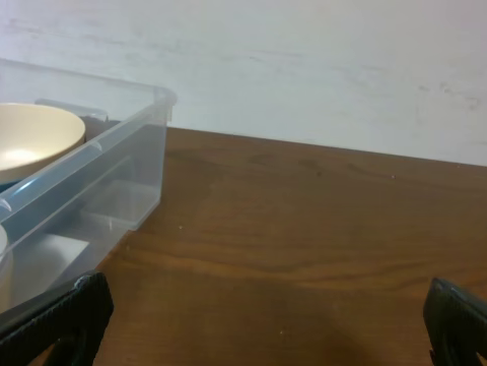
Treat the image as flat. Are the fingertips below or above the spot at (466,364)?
above
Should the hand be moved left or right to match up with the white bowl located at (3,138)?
left
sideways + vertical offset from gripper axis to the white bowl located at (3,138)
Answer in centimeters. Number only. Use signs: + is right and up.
[-30, -4]
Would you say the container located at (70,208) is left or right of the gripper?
left
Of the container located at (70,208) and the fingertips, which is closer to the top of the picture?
the container located at (70,208)
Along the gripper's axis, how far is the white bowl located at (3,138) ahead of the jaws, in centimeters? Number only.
29
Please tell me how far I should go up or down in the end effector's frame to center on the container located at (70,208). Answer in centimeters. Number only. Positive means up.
-5
